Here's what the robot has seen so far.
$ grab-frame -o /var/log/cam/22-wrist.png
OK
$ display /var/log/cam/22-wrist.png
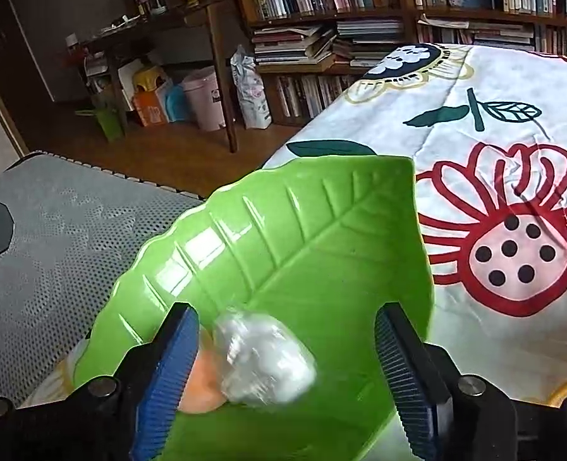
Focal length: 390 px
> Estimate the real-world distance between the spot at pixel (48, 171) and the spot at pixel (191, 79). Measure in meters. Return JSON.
{"value_m": 0.97}
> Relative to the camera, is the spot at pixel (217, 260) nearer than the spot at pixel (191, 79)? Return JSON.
{"value": true}
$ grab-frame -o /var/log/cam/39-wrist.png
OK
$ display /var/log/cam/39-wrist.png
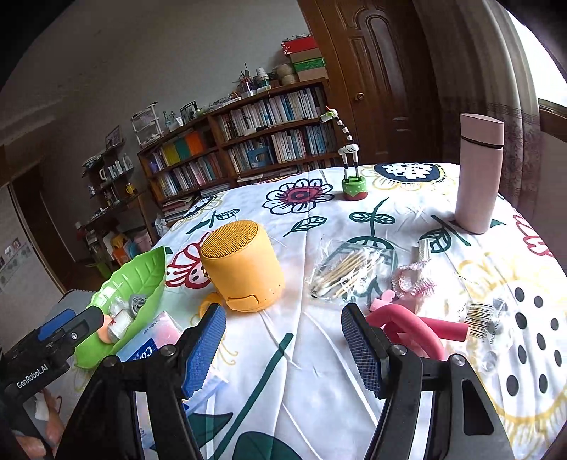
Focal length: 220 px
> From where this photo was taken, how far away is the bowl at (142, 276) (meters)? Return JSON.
{"value_m": 0.33}
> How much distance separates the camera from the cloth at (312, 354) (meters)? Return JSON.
{"value_m": 0.17}
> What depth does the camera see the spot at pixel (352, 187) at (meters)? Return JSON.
{"value_m": 0.35}
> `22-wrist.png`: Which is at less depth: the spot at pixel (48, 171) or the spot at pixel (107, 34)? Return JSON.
{"value": "spot at pixel (48, 171)"}
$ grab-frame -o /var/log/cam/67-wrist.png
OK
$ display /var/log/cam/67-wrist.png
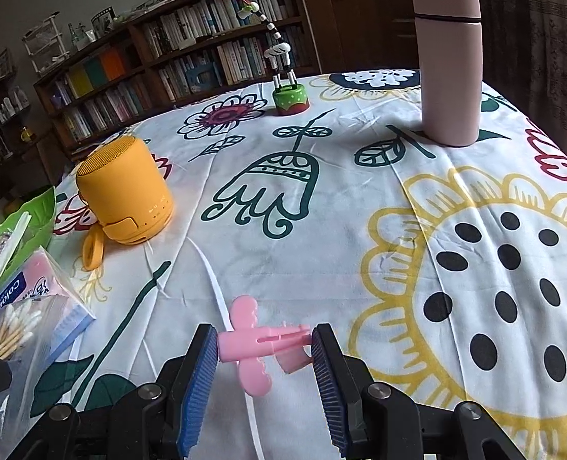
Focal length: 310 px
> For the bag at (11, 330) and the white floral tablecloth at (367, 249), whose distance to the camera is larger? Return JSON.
{"value": "white floral tablecloth"}
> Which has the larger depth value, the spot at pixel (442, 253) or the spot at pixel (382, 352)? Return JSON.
{"value": "spot at pixel (442, 253)"}
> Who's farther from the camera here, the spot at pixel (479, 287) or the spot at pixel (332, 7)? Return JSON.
{"value": "spot at pixel (332, 7)"}
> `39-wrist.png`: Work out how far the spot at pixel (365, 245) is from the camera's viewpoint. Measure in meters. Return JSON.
{"value_m": 0.26}
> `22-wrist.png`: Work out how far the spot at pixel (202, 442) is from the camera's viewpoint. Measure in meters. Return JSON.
{"value_m": 0.17}
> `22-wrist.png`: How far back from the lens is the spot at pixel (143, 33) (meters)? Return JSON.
{"value_m": 1.76}
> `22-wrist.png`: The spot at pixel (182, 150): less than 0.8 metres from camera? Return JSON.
{"value": false}
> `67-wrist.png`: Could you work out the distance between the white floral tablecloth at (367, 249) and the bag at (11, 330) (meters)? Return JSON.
{"value_m": 0.22}
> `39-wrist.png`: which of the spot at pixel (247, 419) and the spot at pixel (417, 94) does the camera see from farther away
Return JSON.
{"value": "spot at pixel (417, 94)"}
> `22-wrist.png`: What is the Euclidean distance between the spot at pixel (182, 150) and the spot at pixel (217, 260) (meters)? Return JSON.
{"value_m": 1.95}
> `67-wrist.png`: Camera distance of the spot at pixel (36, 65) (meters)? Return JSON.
{"value_m": 1.26}
